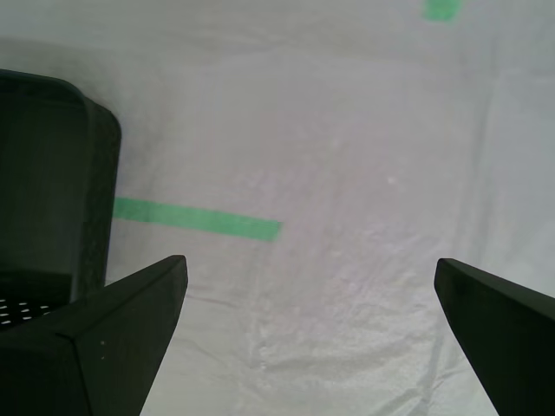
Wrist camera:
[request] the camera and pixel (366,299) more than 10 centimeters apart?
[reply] yes
